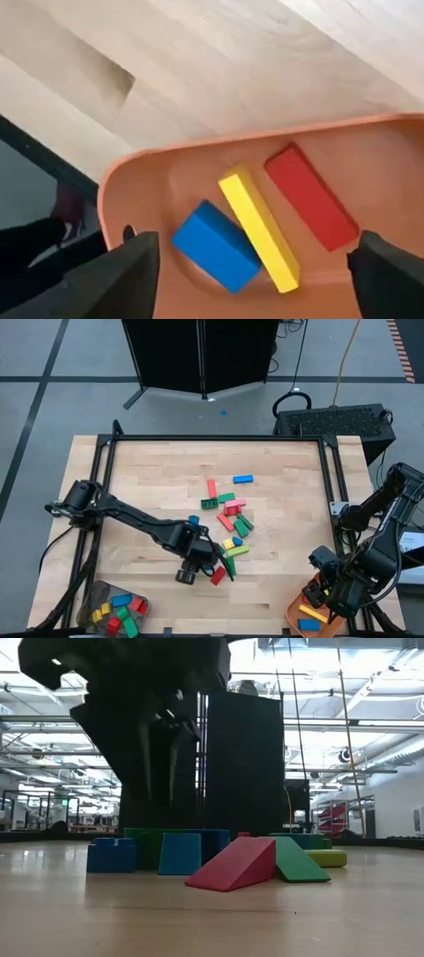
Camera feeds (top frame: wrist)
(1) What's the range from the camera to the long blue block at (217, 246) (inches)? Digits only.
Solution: 10.9
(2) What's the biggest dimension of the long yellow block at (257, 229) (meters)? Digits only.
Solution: 0.095
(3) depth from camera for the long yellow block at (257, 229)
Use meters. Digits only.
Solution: 0.271
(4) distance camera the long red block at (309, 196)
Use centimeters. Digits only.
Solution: 26.8
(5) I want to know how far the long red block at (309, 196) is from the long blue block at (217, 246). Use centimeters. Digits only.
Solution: 7.2
